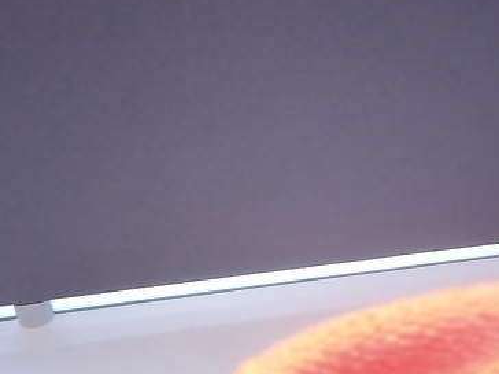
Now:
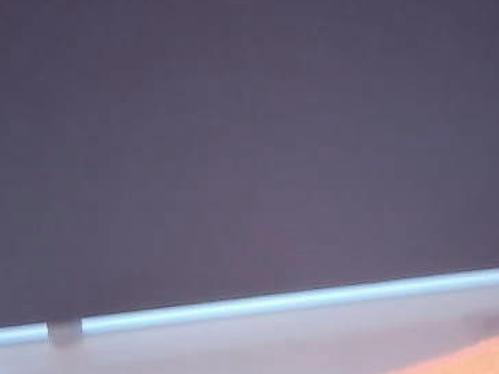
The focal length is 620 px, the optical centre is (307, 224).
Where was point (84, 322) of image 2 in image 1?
[55, 303]
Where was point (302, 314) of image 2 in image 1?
[287, 293]
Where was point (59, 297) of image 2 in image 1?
[27, 276]
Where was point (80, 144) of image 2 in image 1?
[42, 107]
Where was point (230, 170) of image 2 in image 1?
[208, 137]
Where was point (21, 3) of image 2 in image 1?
out of view
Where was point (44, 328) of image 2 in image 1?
[12, 310]
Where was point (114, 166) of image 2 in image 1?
[81, 132]
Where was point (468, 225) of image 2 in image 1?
[461, 197]
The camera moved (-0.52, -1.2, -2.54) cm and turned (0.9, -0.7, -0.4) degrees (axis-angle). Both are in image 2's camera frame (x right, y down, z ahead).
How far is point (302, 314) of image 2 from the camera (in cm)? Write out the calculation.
In image 1: (287, 293)
Lens distortion: small
With the camera's turn undone = (287, 293) rotated by (-0.9, 0.7, 0.4) degrees = (294, 303)
Disparity in y = 303 - 314 = -11 px
Pixels from centre = 303 - 224 = 79 px
Depth = (focal length * move down - pixels from centre * move ahead) / disparity = (620 * (-1.2) - 79 * (-2.54)) / (-11) = (-744 - (-200.66)) / (-11) = -543.34 / (-11) = 49.4 cm
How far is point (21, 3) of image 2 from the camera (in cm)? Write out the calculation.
In image 1: out of view, so can't triangulate
Estimated depth ~ 32.0 cm
